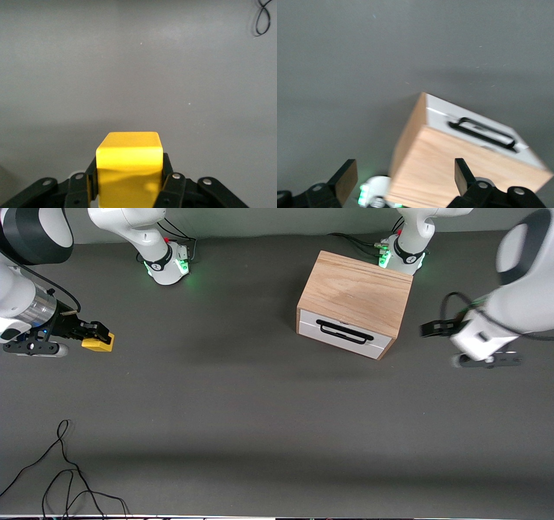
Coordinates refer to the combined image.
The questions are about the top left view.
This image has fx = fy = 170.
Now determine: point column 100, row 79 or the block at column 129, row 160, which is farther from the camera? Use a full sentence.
Of the two, point column 100, row 79 and the block at column 129, row 160, the farther is point column 100, row 79.

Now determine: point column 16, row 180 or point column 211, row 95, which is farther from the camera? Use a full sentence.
Of the two, point column 16, row 180 and point column 211, row 95, the farther is point column 16, row 180.

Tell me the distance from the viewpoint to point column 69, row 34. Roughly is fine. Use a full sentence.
Looking through the camera, point column 69, row 34 is about 49 centimetres away.

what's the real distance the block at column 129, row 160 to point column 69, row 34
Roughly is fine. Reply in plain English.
Straight-line distance, the block at column 129, row 160 to point column 69, row 34: 49 centimetres.

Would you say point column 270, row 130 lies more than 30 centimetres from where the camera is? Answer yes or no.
yes

